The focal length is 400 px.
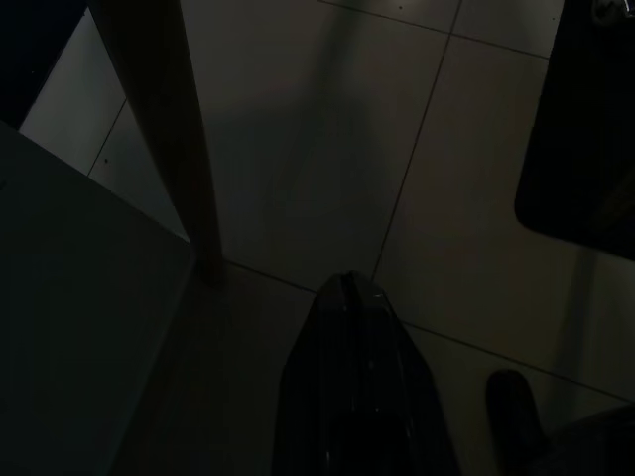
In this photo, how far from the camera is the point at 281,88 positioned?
2.739 feet

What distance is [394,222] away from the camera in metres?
0.747

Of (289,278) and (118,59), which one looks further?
(289,278)

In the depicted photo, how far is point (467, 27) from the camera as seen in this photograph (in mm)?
855

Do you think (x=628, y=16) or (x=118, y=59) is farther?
(x=628, y=16)

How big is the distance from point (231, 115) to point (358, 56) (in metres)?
0.301

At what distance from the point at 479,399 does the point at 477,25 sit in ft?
2.513

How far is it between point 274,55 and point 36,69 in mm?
503

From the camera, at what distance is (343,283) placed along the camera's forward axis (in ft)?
0.295

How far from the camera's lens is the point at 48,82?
837mm

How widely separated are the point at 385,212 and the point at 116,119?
22.77 inches

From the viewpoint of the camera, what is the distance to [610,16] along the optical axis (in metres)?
0.804

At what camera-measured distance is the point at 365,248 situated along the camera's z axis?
730mm

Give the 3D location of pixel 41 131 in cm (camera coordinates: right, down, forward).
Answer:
(-56.9, -22.6, 80.9)

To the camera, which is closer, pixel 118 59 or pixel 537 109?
pixel 118 59

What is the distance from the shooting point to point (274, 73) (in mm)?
843

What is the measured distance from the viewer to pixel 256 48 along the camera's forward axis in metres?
0.857

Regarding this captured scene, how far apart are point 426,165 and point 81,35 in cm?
79.6

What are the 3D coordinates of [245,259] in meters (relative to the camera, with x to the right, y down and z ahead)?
(-0.130, 0.034, 0.726)

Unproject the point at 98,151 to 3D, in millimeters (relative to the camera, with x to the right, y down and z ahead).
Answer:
(-440, -181, 793)

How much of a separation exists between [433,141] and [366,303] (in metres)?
0.776
